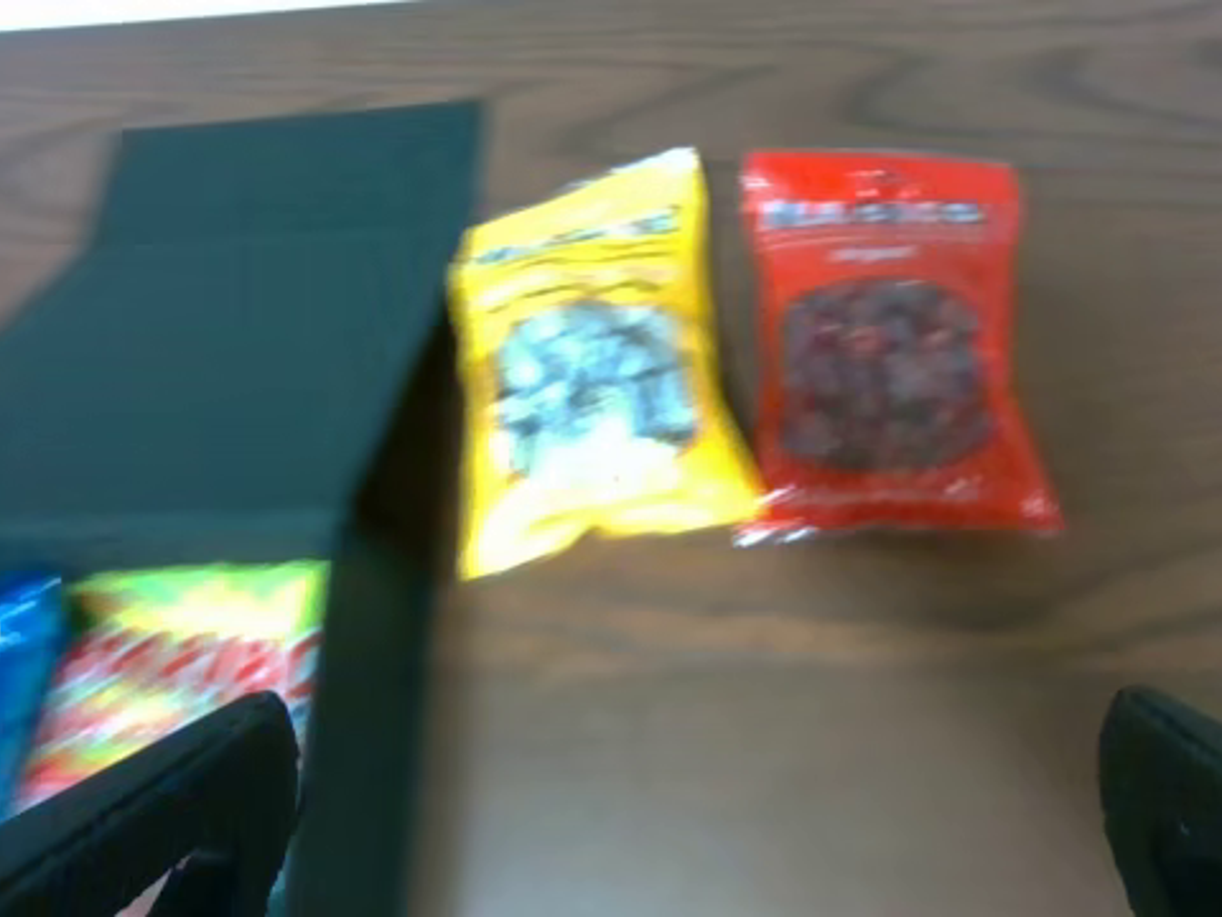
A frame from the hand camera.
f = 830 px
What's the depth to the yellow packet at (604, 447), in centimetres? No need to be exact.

about 31cm

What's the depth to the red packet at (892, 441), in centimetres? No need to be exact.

about 30cm

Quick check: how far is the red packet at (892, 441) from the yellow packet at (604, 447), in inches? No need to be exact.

about 4in

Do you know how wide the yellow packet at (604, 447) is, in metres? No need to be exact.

about 0.10m

